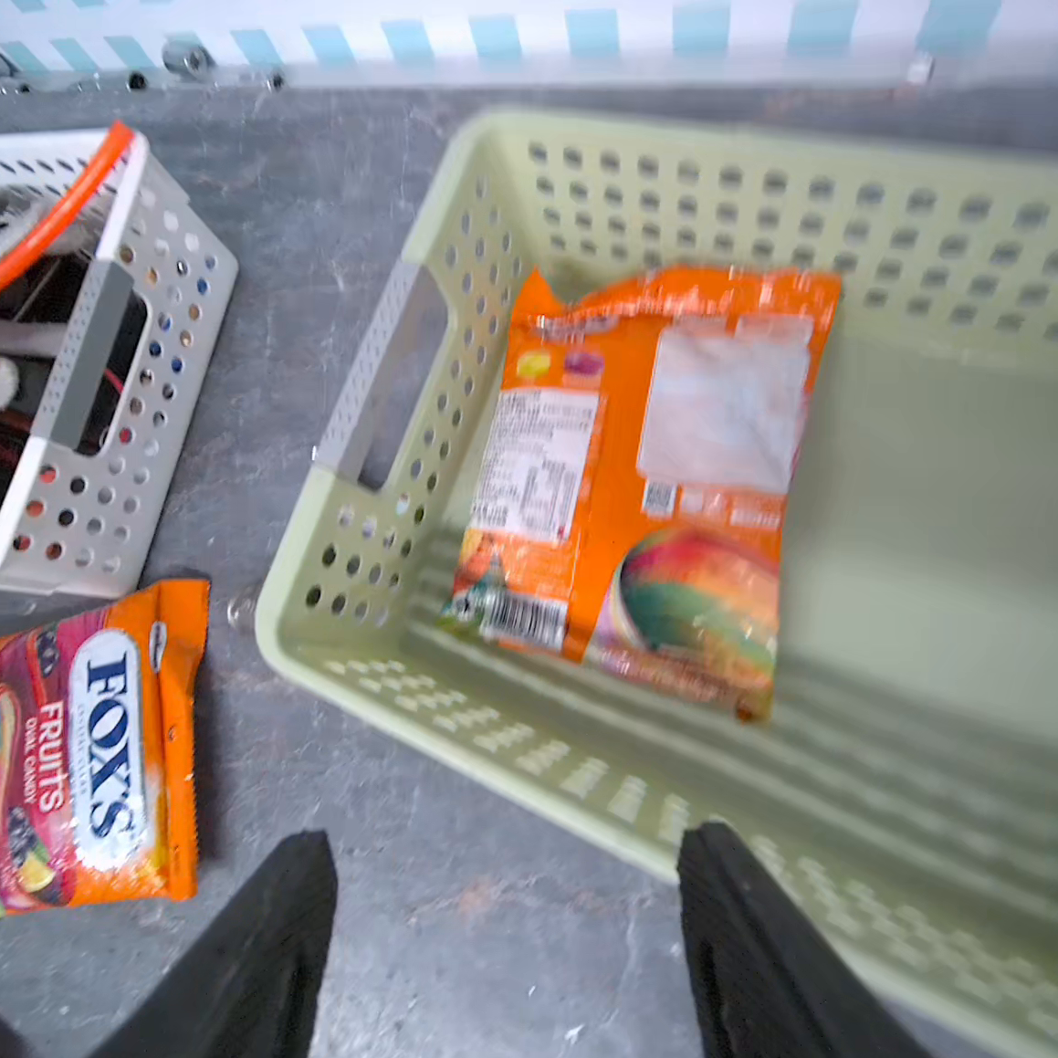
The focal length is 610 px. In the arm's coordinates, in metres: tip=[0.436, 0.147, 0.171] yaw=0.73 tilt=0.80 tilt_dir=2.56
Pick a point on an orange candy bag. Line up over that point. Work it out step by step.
Orange candy bag: at (649, 495)
Where the gripper would land: (583, 818)
Offset right in the picture ≈ 0.022 m
Offset up in the picture ≈ 0.104 m
Picture right, in the arm's axes = (cos(yaw), sin(yaw)) = (cos(0.73), sin(0.73)) = (0.745, 0.667)
Picture up, in the arm's axes = (-sin(yaw), cos(yaw)) = (-0.667, 0.745)
Move = offset right * picture right + offset up * picture up = 0.022 * (0.745, 0.667) + 0.104 * (-0.667, 0.745) = (-0.053, 0.092) m
Target = tip + move = (0.436, 0.147) + (-0.053, 0.092) = (0.383, 0.239) m
Distance to move = sqrt((-0.053)^2 + 0.092^2) = 0.106 m
Already lined up (within 0.02 m)? 0.106 >= 0.02, so no
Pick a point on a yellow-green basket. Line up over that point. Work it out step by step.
Yellow-green basket: at (877, 207)
Where the gripper would land: (583, 818)
Offset right in the picture ≈ 0.104 m
Offset up in the picture ≈ 0.179 m
Picture right, in the arm's axes = (cos(yaw), sin(yaw)) = (cos(0.73), sin(0.73)) = (0.745, 0.667)
Picture up, in the arm's axes = (-sin(yaw), cos(yaw)) = (-0.667, 0.745)
Move = offset right * picture right + offset up * picture up = 0.104 * (0.745, 0.667) + 0.179 * (-0.667, 0.745) = (-0.042, 0.203) m
Target = tip + move = (0.436, 0.147) + (-0.042, 0.203) = (0.394, 0.350) m
Distance to move = sqrt((-0.042)^2 + 0.203^2) = 0.207 m
Already lined up (within 0.02 m)? 0.207 >= 0.02, so no
